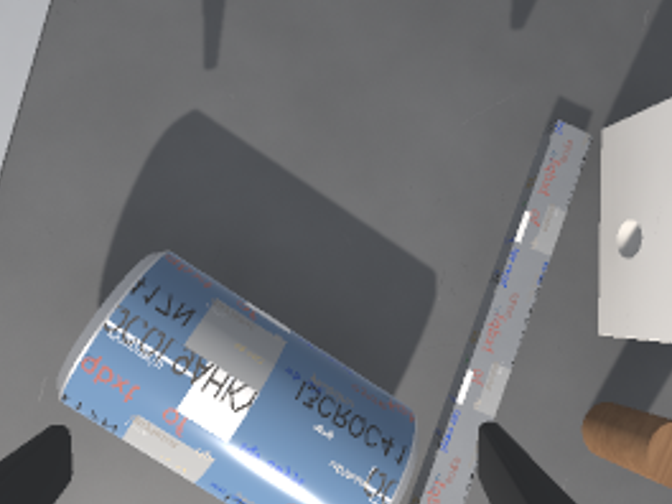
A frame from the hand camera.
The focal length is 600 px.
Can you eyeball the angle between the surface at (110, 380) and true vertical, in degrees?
~68°
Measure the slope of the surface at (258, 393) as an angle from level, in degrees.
~17°
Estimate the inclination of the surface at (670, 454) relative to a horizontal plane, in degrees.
~0°
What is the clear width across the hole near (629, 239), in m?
~0.018 meters
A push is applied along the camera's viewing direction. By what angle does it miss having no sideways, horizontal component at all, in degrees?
~10°
